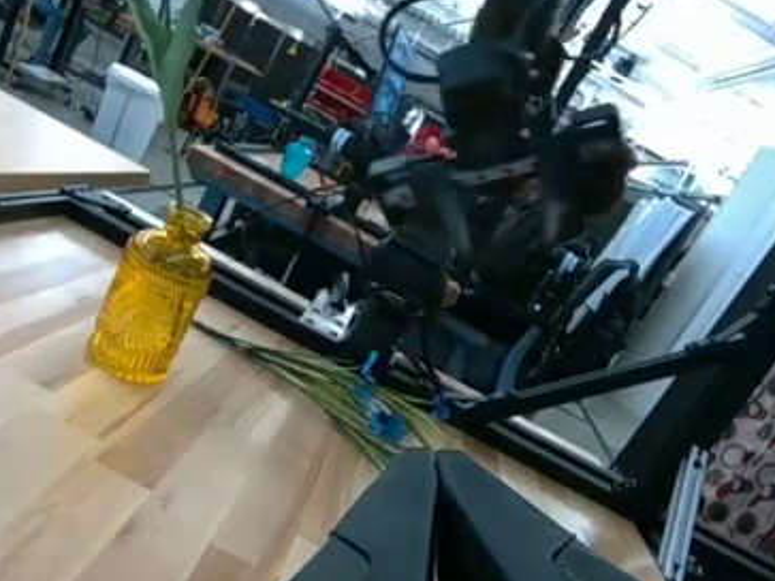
Q1. how far from the yellow vase at pixel 152,295 are the gripper tips right now
Tell me briefly.
A1. Looks like 0.422 m.

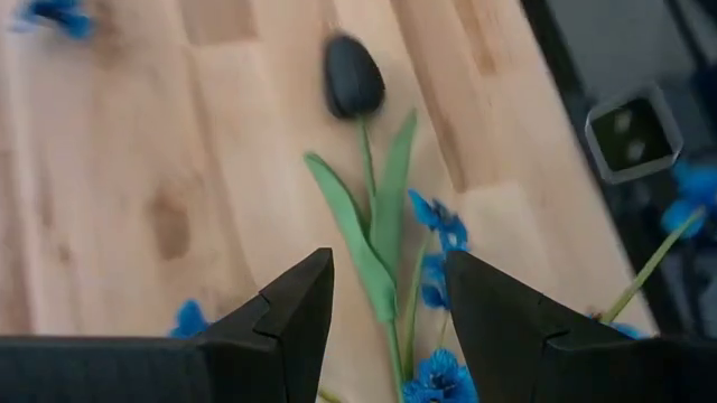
Q2. how far from the dark tulip at pixel 355,76 are the gripper tips right now
Tell me briefly.
A2. Looks like 0.124 m.

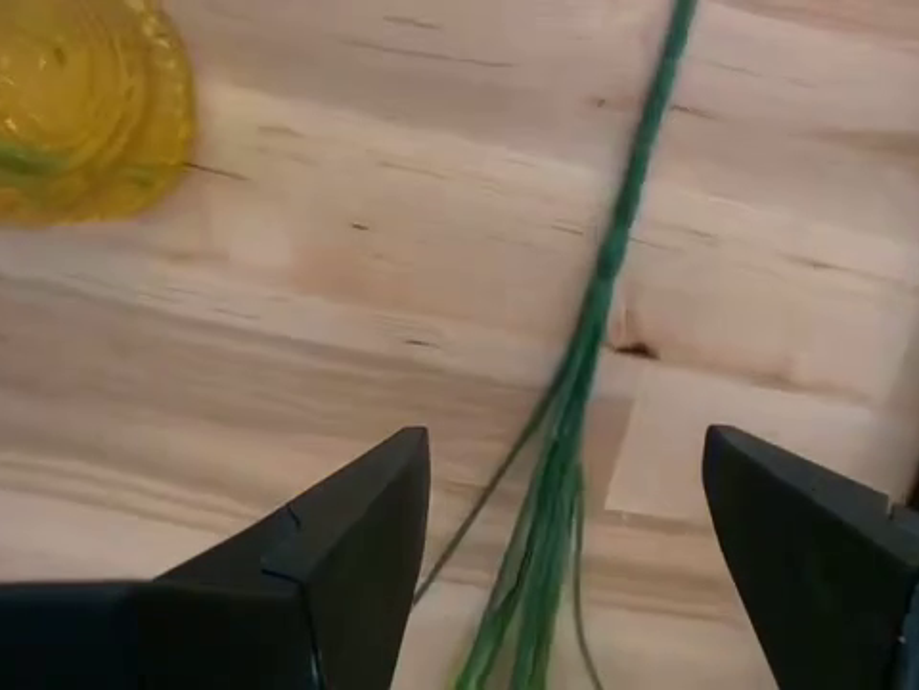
Q3. how far from the stems at pixel 573,441 are the gripper tips right now
Tell me briefly.
A3. Looks like 0.066 m.

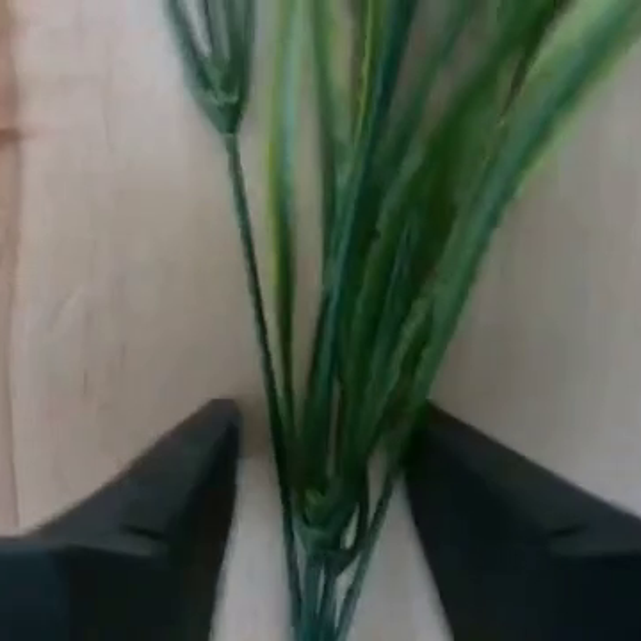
Q4. how far from the green stems at pixel 321,410 are the gripper tips right now
Tell me briefly.
A4. Looks like 0.007 m.

